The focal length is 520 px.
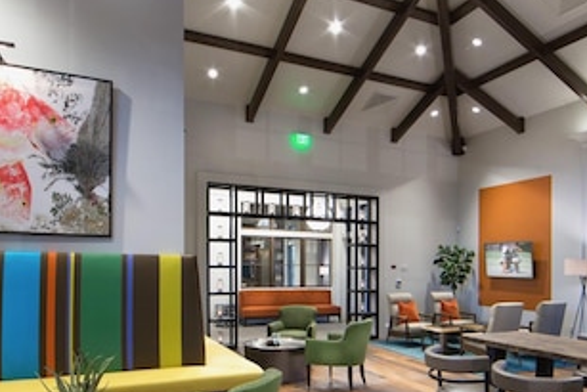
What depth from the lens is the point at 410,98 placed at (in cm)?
1006

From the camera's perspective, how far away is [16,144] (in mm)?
4508

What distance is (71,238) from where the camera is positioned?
15.2 ft

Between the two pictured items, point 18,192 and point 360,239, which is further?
point 360,239

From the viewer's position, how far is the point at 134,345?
4342 mm

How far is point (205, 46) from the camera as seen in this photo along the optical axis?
832 centimetres

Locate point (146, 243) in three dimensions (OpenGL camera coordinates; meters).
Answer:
(-1.33, -0.47, -4.85)

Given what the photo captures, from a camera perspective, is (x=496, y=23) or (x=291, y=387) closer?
(x=291, y=387)

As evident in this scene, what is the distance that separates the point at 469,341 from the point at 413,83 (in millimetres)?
6767

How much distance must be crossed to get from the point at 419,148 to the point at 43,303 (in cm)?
827

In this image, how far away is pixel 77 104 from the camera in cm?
474

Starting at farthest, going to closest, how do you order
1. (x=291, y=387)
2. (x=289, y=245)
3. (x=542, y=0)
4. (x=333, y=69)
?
(x=289, y=245)
(x=333, y=69)
(x=542, y=0)
(x=291, y=387)

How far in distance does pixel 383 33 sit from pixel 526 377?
6.79 metres

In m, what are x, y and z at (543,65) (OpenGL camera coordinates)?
(4.02, 2.02, -8.24)

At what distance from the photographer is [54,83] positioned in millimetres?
4689

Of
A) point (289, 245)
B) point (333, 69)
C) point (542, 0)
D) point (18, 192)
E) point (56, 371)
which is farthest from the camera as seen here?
point (289, 245)

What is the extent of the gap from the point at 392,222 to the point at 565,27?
4.54m

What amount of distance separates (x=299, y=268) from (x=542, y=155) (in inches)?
205

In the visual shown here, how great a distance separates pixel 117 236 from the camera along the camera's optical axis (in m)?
4.77

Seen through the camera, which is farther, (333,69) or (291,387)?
(333,69)

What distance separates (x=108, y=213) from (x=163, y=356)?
1.35 meters

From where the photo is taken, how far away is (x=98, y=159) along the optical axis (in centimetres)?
474

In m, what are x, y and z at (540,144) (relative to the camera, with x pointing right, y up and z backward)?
(4.43, 0.88, -9.07)
